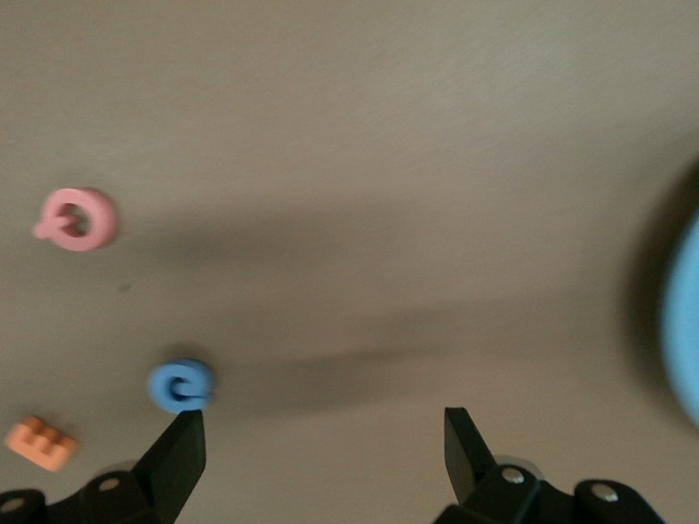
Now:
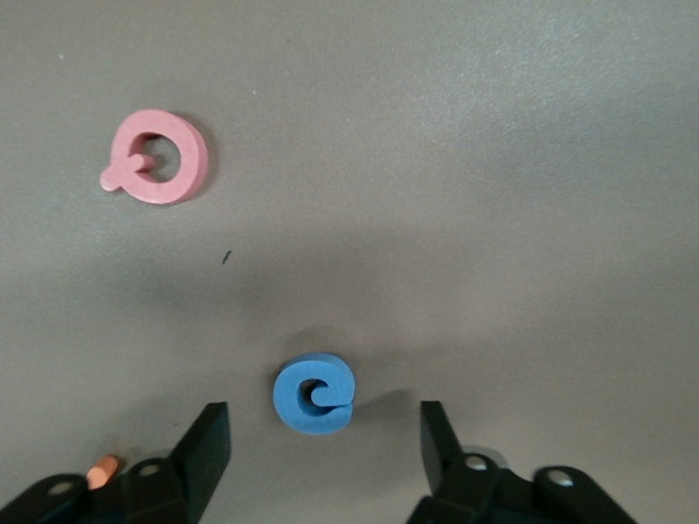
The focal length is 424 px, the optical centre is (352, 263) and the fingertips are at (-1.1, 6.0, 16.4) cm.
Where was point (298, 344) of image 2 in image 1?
[171, 351]
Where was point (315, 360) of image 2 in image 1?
[179, 364]
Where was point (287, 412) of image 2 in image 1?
[157, 397]
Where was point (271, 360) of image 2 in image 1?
[151, 360]
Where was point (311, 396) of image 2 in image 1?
[176, 388]
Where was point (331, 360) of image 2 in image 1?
[192, 365]
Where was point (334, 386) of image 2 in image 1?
[193, 383]
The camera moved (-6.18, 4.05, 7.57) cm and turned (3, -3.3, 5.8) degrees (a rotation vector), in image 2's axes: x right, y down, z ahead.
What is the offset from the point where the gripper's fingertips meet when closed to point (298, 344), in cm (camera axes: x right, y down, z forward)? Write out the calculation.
Same point in image 1: (171, 351)
Lens distortion: small
Corrected for the turn = (171, 351) rotated by (-3, 3.3, -5.8) degrees = (208, 389)
Disparity in x = 208 - 298 = -90 px
Pixels from centre = 208 - 352 = -144 px
Depth = (focal length × move right - pixels from centre × move ahead) / disparity = (424 × (-6.18) - (-144) × 7.57) / (-90) = (-2620.32 - (-1090.08)) / (-90) = -1530.24 / (-90) = 17.0 cm
Right of the camera = (x - centre x) × depth / focal length = (298 - 352) × 17.0 / 424 = -2.2 cm
Down from the camera = (y - centre y) × depth / focal length = (344 - 263) × 17.0 / 424 = 3.2 cm
Offset = (right, down, depth) - fingertips = (-2.2, 3.2, 17.0) - (-1.1, 6.0, 16.4) = (-1.1, -2.8, 0.6) cm
Between the fingers? no
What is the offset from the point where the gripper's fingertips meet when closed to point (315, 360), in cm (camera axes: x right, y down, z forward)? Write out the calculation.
Same point in image 1: (179, 364)
Lens distortion: small
Corrected for the turn = (179, 364) rotated by (-3, 3.3, -5.8) degrees = (217, 401)
Disparity in x = 217 - 315 = -98 px
Pixels from centre = 217 - 352 = -135 px
Depth = (focal length × move right - pixels from centre × move ahead) / disparity = (424 × (-6.18) - (-135) × 7.57) / (-98) = (-2620.32 - (-1021.95)) / (-98) = -1598.37 / (-98) = 16.3 cm
Right of the camera = (x - centre x) × depth / focal length = (315 - 352) × 16.3 / 424 = -1.4 cm
Down from the camera = (y - centre y) × depth / focal length = (360 - 263) × 16.3 / 424 = 3.7 cm
Offset = (right, down, depth) - fingertips = (-1.4, 3.7, 16.3) - (-1.1, 6.0, 16.4) = (-0.3, -2.3, -0.1) cm
Between the fingers? no
